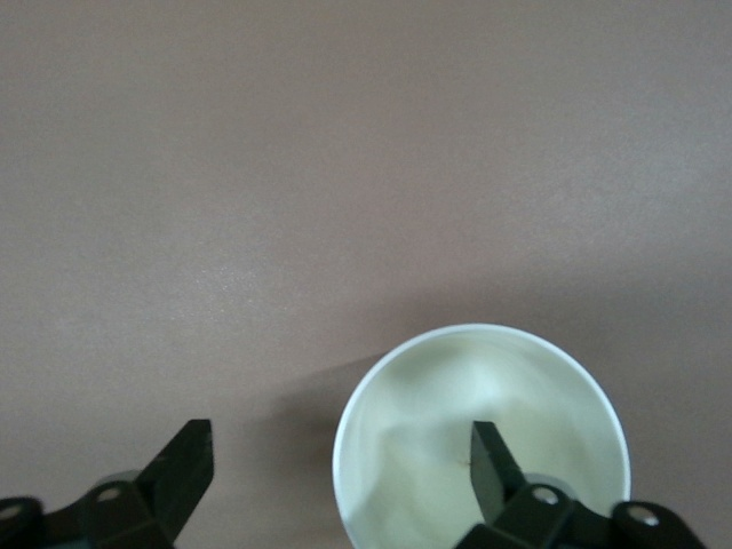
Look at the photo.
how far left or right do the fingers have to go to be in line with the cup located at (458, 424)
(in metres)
Right: 0.049m.
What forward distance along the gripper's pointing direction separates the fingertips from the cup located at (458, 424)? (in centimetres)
Approx. 2.8cm.
